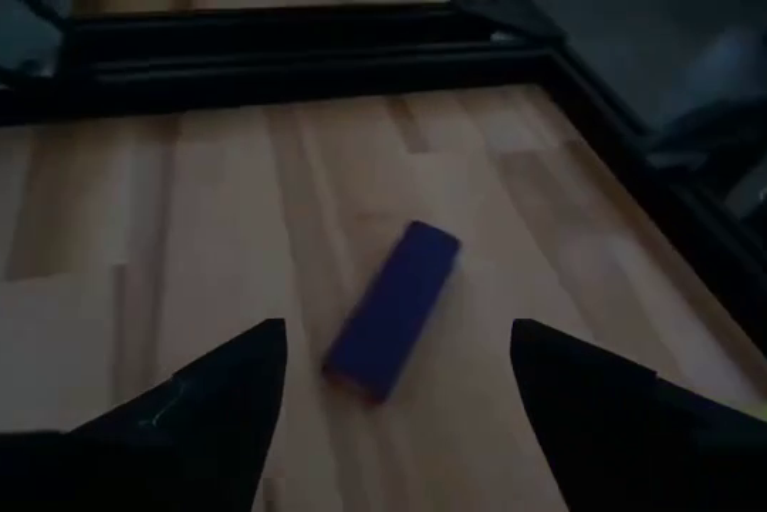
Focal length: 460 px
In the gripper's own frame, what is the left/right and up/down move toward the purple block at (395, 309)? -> It's 0.003 m to the right and 0.022 m down.
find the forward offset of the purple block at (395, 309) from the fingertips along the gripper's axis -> Looks like 0.058 m.
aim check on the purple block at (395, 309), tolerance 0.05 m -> yes
